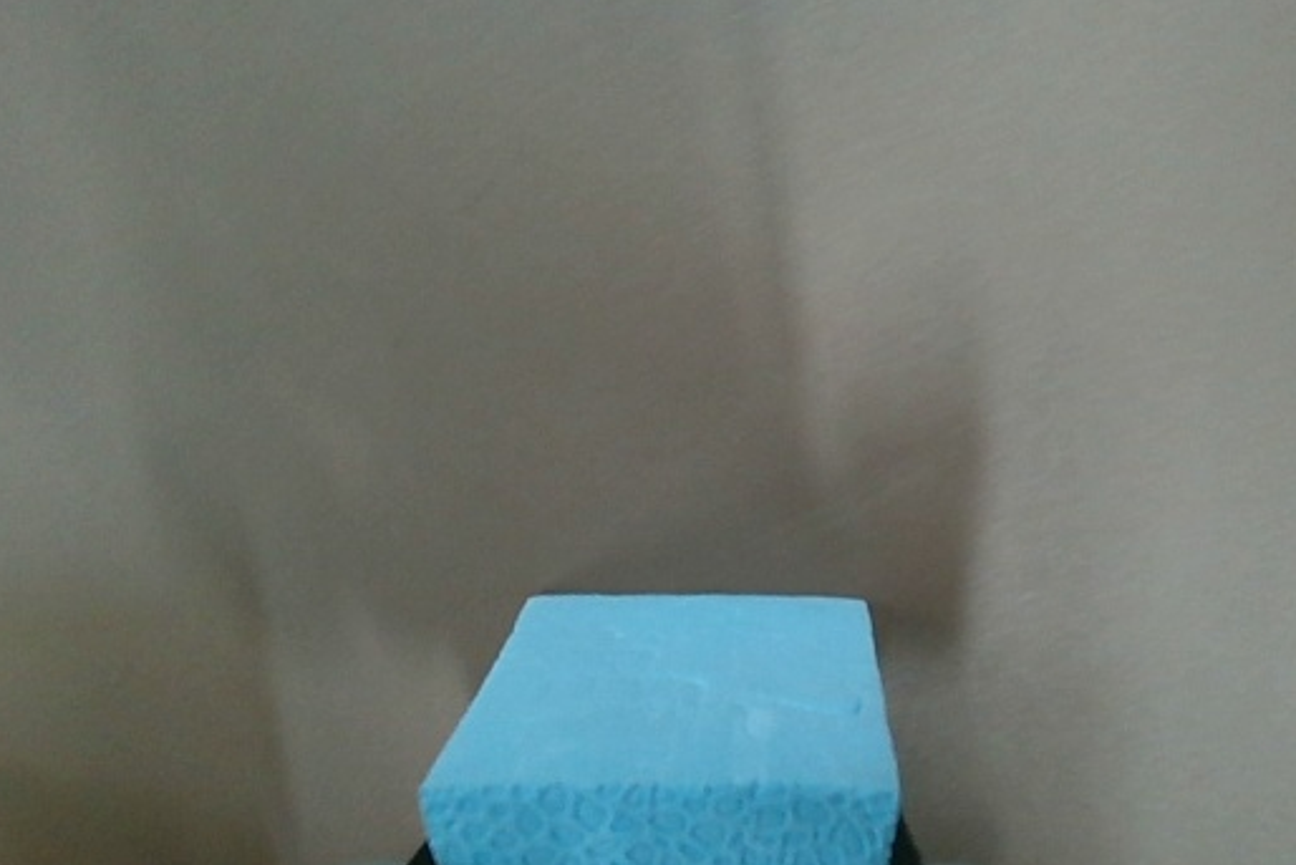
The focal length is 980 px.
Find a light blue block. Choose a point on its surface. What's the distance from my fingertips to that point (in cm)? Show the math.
Where the fingertips would meet: at (682, 849), depth ~ 16.4 cm
Light blue block: at (661, 798), depth ~ 11.8 cm
Forward = object depth - fingertip depth = 11.8 - 16.4 = -4.6 cm
Right of the fingertips ~ 0.0 cm
Down from the fingertips ~ -2.4 cm
Total distance = sqrt(forward**2 + right**2 + down**2) = sqrt((-4.6)**2 + 0.0**2 + (-2.4)**2) = 5.2 cm
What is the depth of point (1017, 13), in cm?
14.8
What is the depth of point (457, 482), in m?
0.17
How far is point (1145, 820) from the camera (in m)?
0.18
